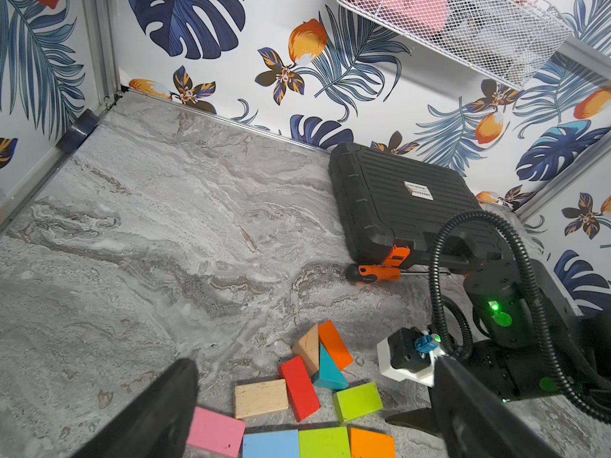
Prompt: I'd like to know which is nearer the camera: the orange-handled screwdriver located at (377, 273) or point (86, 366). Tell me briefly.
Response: Point (86, 366), by the look of it.

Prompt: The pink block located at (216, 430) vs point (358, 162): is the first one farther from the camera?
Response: No

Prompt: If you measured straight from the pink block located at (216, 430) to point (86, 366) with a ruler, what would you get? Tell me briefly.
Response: Straight line: 6 in.

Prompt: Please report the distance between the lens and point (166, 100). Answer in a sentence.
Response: It's 26 in away.

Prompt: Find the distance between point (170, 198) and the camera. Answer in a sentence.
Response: I'd estimate 19 in.

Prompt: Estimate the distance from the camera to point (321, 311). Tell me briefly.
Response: 17 in from the camera.

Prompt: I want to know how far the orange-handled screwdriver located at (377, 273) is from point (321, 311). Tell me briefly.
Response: Straight line: 5 in.

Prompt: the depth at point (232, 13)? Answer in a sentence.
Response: Point (232, 13) sits about 21 in away.

